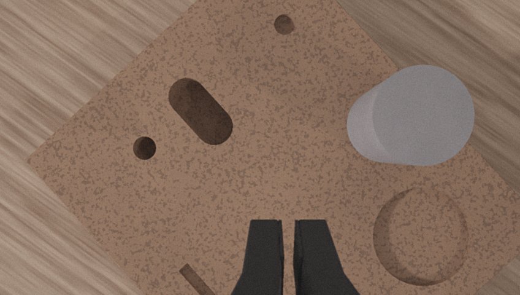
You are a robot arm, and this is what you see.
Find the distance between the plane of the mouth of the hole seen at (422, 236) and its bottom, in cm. 0.5 centimetres
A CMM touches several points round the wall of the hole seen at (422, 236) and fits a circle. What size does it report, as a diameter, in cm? 5.3 centimetres
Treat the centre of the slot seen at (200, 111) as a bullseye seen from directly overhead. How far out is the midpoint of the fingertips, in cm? 7.1 centimetres
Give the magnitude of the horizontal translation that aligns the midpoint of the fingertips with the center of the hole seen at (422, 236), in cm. 7.5 centimetres
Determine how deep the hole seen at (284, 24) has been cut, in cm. 0.5 centimetres
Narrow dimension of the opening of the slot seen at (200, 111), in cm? 2.1 centimetres
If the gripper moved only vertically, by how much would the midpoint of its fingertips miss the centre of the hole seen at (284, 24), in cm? 10.2 centimetres
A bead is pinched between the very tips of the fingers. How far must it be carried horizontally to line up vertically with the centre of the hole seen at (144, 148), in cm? 8.4 centimetres
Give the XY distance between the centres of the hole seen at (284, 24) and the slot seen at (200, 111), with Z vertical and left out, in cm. 6.6 centimetres
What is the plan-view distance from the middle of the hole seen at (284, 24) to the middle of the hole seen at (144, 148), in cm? 10.2 centimetres
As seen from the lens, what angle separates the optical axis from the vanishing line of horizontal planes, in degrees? 88 degrees
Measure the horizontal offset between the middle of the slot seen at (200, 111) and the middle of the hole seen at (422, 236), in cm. 13.8 centimetres
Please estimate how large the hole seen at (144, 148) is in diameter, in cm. 1.3 centimetres
